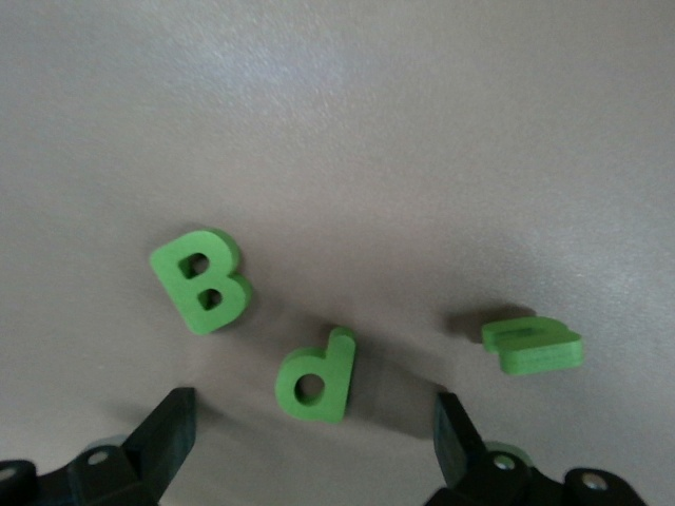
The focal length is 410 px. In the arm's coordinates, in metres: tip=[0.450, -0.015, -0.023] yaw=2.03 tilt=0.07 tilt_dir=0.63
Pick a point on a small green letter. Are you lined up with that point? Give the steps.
Small green letter: pixel (331, 364)
Going straight down, the gripper lands at: (315, 412)
Error right in the picture ≈ 0.007 m
Error up in the picture ≈ 0.031 m
Picture right, in the arm's axes = (cos(yaw), sin(yaw)) = (cos(2.03), sin(2.03)) = (-0.443, 0.896)
Picture up, in the arm's axes = (-sin(yaw), cos(yaw)) = (-0.896, -0.443)
Move = error right × picture right + error up × picture up = 0.007 × (-0.443, 0.896) + 0.031 × (-0.896, -0.443) = (-0.031, -0.007) m
New position = tip + move = (0.450, -0.015) + (-0.031, -0.007) = (0.419, -0.022) m
Distance to move = √((-0.031)² + (-0.007)²) = 0.032 m
Lined up (within 0.02 m)? 0.032 ≥ 0.02, so no
